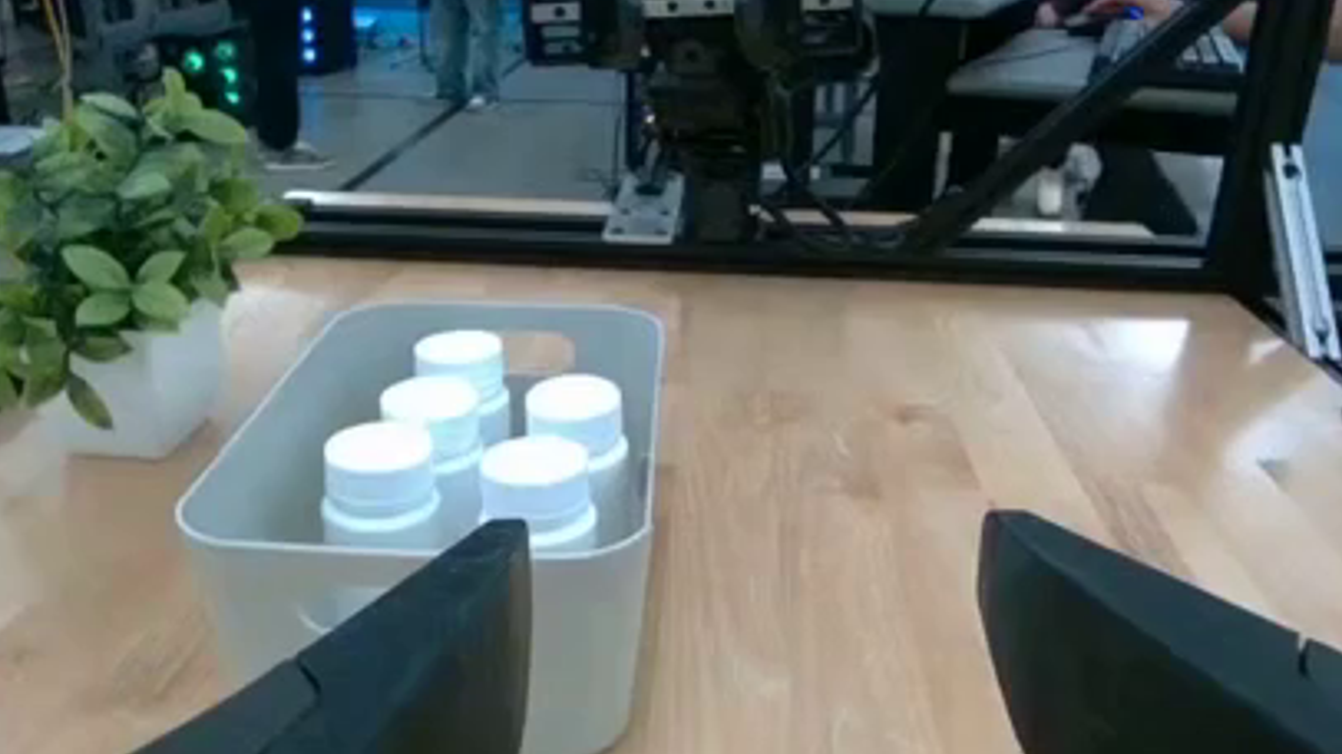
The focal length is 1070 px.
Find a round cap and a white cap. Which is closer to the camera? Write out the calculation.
Round cap: at (381, 454), depth ≈ 35.6 cm
White cap: at (570, 405), depth ≈ 39.4 cm
Comparison: 35.6 < 39.4
Closer: round cap
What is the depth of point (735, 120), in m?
0.721
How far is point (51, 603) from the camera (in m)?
0.395
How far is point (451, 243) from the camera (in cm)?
77.3
